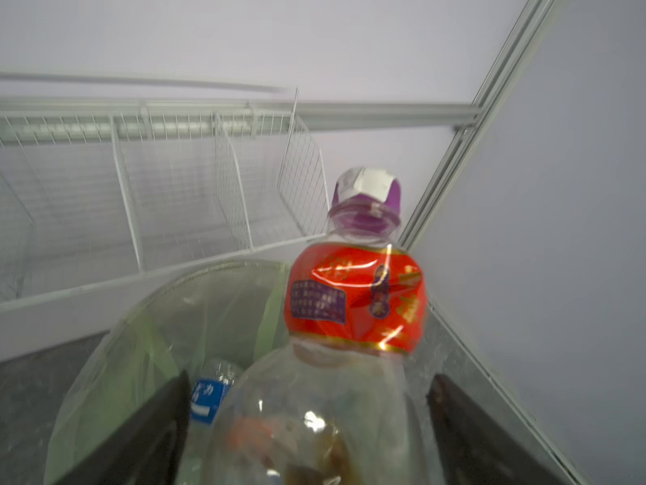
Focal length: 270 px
Query: Judging from the image, how far is pixel (595, 421) from pixel (529, 457) (centimetres)? Return JSON.
Result: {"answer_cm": 73}
Query: farther from camera: pixel (595, 421) or pixel (345, 119)? Return JSON.
Result: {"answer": "pixel (595, 421)"}
Query: What's the camera's distance to pixel (459, 463) (centimetres)? Return JSON.
Result: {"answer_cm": 8}
Query: Range to pixel (24, 423) (centimetres)? Return JSON.
Result: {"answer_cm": 38}
Query: Find the distance between pixel (529, 457) and the camera. I need it in centimetres. Return JSON.
Result: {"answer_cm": 7}
Query: Checking: how far is pixel (130, 147) from my camera right now (centimetres)? Return JSON.
Result: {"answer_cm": 33}
